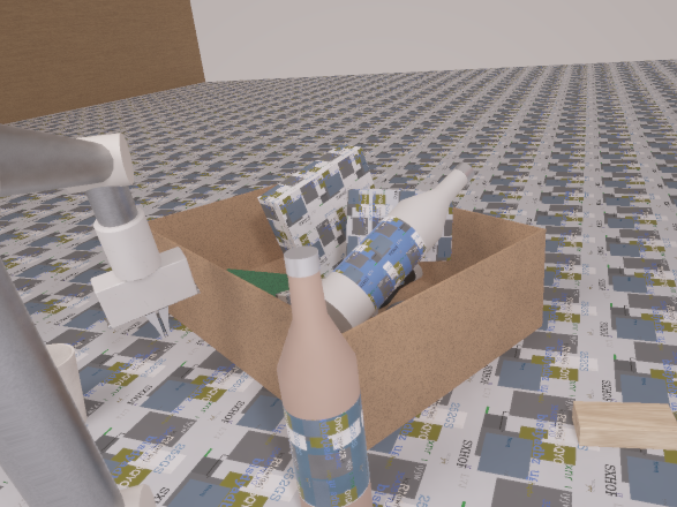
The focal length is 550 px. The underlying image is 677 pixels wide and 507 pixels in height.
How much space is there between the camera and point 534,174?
1678 mm

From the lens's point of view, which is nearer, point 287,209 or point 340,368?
point 340,368

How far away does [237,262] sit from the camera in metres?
1.196

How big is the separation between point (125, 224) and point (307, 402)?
0.309 m

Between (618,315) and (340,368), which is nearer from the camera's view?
(340,368)

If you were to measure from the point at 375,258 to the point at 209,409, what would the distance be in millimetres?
323

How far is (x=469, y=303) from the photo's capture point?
740 millimetres

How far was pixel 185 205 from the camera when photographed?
174.5 centimetres

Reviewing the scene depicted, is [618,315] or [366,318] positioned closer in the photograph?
[366,318]

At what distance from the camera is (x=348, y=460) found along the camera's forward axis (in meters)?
0.538

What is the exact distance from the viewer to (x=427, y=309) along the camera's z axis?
68.5 cm

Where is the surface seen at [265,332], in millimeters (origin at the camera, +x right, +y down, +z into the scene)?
(-97, 106, 757)

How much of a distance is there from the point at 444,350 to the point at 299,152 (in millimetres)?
1691

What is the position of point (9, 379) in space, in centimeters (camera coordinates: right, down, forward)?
(-15.6, 6.0, 27.8)

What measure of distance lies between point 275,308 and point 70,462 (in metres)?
0.395

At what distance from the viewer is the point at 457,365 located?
75.7 centimetres

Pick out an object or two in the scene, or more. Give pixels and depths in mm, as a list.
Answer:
- box [317,204]: 933 mm
- bottle [390,252]: 704 mm
- block [626,425]: 619 mm

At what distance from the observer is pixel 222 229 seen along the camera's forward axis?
1.156m
